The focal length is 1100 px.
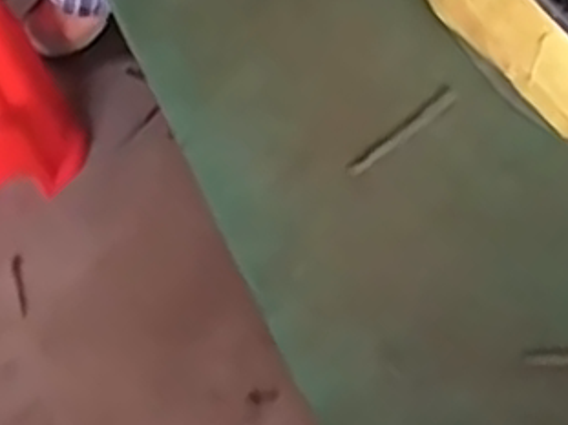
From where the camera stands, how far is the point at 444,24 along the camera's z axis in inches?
21.57

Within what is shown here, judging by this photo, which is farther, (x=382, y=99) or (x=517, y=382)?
(x=382, y=99)

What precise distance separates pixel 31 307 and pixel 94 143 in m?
0.192

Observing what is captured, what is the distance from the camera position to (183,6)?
0.583 meters

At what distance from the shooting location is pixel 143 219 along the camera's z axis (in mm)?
1137

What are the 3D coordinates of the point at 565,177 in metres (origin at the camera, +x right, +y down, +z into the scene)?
(0.132, -0.016, 0.514)

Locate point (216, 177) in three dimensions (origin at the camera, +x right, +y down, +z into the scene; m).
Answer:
(-0.032, -0.017, 0.528)

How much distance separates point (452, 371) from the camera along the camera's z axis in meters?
0.473

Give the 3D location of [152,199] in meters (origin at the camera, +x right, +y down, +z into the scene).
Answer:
(-0.136, -0.013, 1.142)

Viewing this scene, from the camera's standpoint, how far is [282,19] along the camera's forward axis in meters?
0.577

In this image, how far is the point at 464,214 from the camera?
19.99 inches

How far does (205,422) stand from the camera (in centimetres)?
106.2

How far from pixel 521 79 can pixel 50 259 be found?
0.736m

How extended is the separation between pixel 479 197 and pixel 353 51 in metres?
0.105

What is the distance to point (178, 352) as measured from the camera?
108.3 centimetres

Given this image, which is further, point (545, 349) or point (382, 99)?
point (382, 99)

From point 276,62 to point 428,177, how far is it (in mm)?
103

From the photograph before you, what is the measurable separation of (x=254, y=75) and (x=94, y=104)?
722 mm

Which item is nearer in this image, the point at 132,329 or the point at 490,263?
the point at 490,263

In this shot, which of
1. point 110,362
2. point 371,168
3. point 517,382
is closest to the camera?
point 517,382

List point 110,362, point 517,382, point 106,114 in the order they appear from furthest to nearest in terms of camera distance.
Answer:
1. point 106,114
2. point 110,362
3. point 517,382

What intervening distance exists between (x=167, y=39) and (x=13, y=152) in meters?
0.542

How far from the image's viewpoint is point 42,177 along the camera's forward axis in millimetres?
1121
